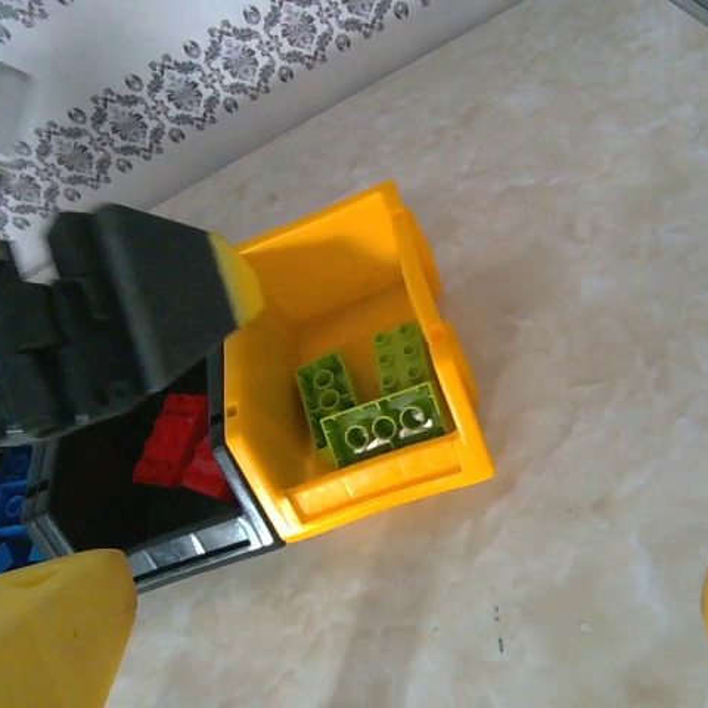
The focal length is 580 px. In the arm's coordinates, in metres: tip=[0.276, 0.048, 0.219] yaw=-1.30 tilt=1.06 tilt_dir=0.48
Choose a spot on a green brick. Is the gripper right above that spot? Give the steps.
Green brick: at (404, 365)
Where the gripper would land: (582, 673)
Offset right in the picture ≈ -0.076 m
Offset up in the picture ≈ 0.165 m
Picture right, in the arm's axes = (cos(yaw), sin(yaw)) = (cos(-1.30), sin(-1.30)) = (0.267, -0.964)
Picture up, in the arm's axes = (-sin(yaw), cos(yaw)) = (0.964, 0.267)
Move = offset right × picture right + offset up × picture up = -0.076 × (0.267, -0.964) + 0.165 × (0.964, 0.267) = (0.139, 0.117) m
Target = tip + move = (0.276, 0.048) + (0.139, 0.117) = (0.415, 0.165) m
Length of the move = √(0.139² + 0.117²) = 0.182 m
Lined up (within 0.02 m)? 0.182 ≥ 0.02, so no
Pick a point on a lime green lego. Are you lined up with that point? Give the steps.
Lime green lego: at (325, 384)
Where the gripper would land: (582, 673)
Offset right in the picture ≈ -0.131 m
Offset up in the picture ≈ 0.165 m
Picture right, in the arm's axes = (cos(yaw), sin(yaw)) = (cos(-1.30), sin(-1.30)) = (0.267, -0.964)
Picture up, in the arm's axes = (-sin(yaw), cos(yaw)) = (0.964, 0.267)
Move = offset right × picture right + offset up × picture up = -0.131 × (0.267, -0.964) + 0.165 × (0.964, 0.267) = (0.124, 0.170) m
Target = tip + move = (0.276, 0.048) + (0.124, 0.170) = (0.400, 0.218) m
Length of the move = √(0.124² + 0.170²) = 0.210 m
Lined up (within 0.02 m)? 0.210 ≥ 0.02, so no
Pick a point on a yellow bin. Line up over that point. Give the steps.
Yellow bin: at (348, 273)
Where the gripper would land: (582, 673)
Offset right in the picture ≈ -0.114 m
Offset up in the picture ≈ 0.242 m
Picture right, in the arm's axes = (cos(yaw), sin(yaw)) = (cos(-1.30), sin(-1.30)) = (0.267, -0.964)
Picture up, in the arm's axes = (-sin(yaw), cos(yaw)) = (0.964, 0.267)
Move = offset right × picture right + offset up × picture up = -0.114 × (0.267, -0.964) + 0.242 × (0.964, 0.267) = (0.203, 0.175) m
Target = tip + move = (0.276, 0.048) + (0.203, 0.175) = (0.479, 0.223) m
Length of the move = √(0.203² + 0.175²) = 0.268 m
Lined up already (within 0.02 m)? 0.268 ≥ 0.02, so no
